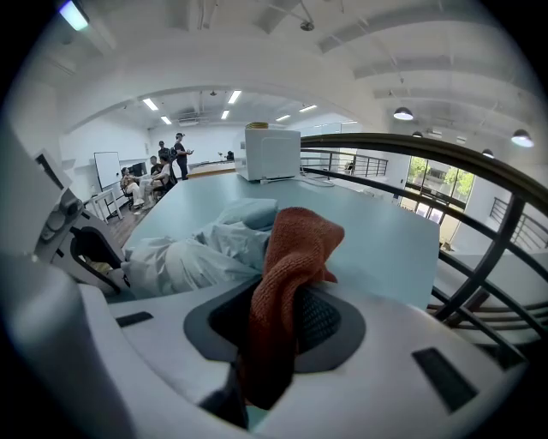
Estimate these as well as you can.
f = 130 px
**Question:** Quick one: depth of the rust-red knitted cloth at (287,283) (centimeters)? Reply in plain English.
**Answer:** The camera sees the rust-red knitted cloth at (287,283) at a depth of 7.9cm.

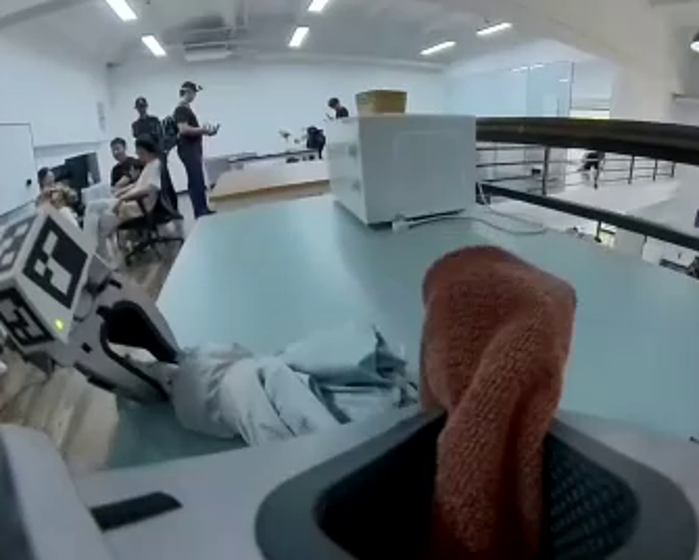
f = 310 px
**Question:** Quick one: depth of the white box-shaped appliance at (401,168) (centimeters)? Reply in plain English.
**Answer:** The camera sees the white box-shaped appliance at (401,168) at a depth of 67.6cm.

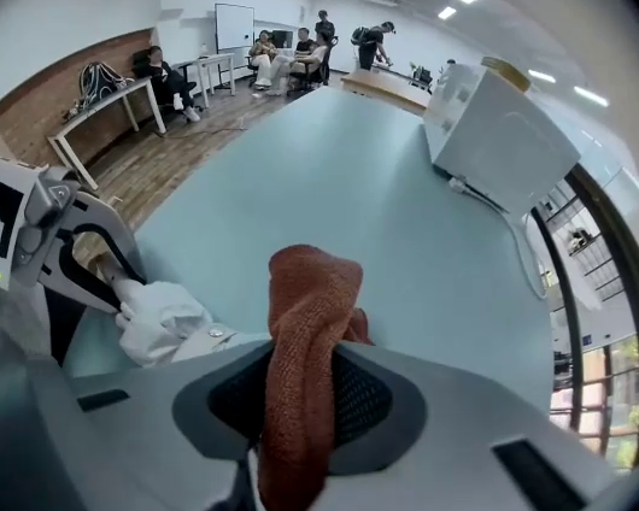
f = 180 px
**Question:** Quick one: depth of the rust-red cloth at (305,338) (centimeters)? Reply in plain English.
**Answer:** The camera sees the rust-red cloth at (305,338) at a depth of 8.2cm.

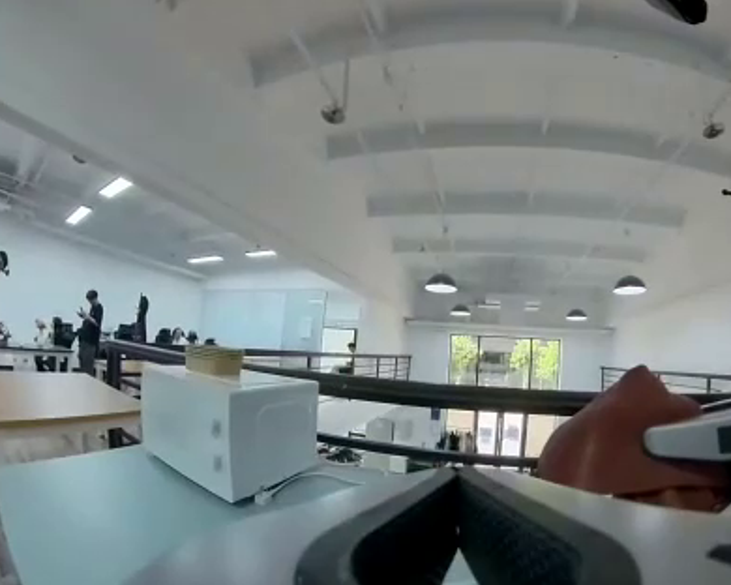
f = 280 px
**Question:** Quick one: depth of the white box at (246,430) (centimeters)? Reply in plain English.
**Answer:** The camera sees the white box at (246,430) at a depth of 56.6cm.

